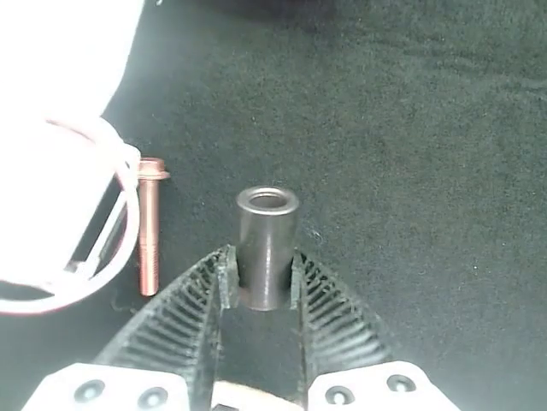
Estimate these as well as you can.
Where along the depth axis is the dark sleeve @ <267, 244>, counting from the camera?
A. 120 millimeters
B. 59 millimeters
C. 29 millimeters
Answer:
A
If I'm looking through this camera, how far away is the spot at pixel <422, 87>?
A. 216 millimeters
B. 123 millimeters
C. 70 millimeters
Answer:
A
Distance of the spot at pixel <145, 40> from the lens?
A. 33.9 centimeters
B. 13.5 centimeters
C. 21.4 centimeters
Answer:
C
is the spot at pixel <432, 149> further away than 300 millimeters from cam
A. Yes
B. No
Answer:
B
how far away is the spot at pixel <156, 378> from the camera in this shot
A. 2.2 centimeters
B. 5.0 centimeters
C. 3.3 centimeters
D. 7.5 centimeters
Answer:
D
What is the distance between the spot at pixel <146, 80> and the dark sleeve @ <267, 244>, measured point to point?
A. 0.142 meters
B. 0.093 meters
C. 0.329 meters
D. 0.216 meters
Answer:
A
